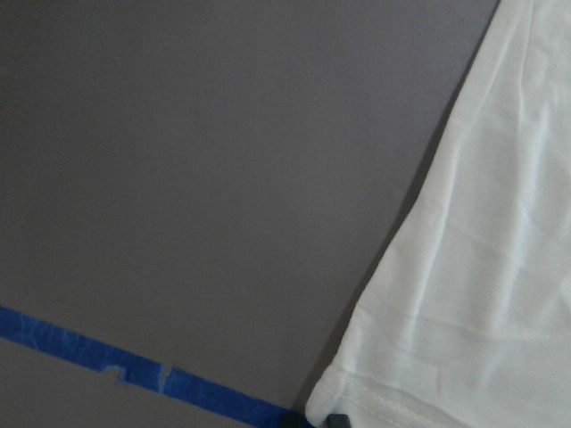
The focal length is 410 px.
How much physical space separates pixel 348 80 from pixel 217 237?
0.244 feet

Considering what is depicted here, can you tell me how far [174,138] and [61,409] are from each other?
101 mm

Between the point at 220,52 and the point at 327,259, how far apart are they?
0.083 m

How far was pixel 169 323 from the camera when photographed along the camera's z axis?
5.72 inches

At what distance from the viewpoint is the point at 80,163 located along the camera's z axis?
0.141 metres

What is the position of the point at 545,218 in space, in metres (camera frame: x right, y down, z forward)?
(0.102, 0.001, 0.163)

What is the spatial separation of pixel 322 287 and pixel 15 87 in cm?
12.5

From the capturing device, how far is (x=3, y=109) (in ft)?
0.452

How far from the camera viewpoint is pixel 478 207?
0.159 metres

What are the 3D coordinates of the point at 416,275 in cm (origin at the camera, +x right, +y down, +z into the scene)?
(4.9, 2.2, 15.6)

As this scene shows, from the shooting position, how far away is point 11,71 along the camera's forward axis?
0.138 m

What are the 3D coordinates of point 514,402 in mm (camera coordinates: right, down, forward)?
(90, 73, 162)

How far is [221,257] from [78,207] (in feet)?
0.168

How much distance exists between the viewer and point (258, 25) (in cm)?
14.8

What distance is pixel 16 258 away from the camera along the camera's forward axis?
5.47 inches

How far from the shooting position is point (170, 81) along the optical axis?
0.144 m

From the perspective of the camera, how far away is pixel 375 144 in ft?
0.504

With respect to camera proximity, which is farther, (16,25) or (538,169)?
(538,169)

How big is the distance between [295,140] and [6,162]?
98mm
